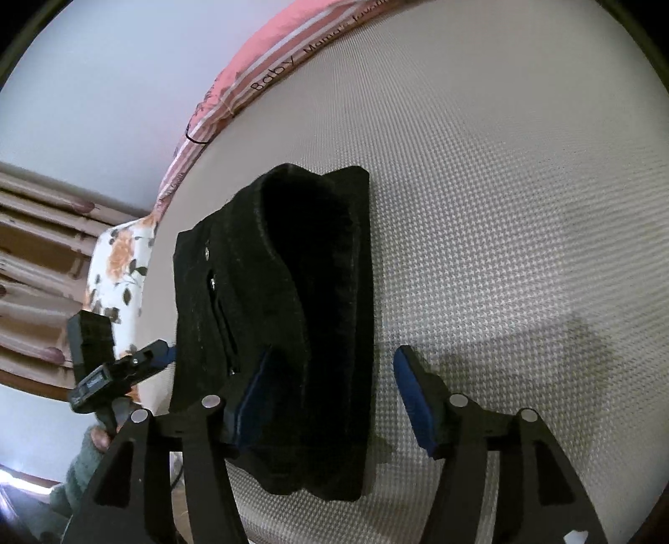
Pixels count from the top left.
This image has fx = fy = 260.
If I'm looking through this camera, how far away is the spot at pixel (483,392), in cm?
8.6
If I'm looking through this camera, how far away is the spot at pixel (452,92), in cm?
12.8
If I'm looking through this camera, how far away is the spot at pixel (171,422), in cm?
6.4
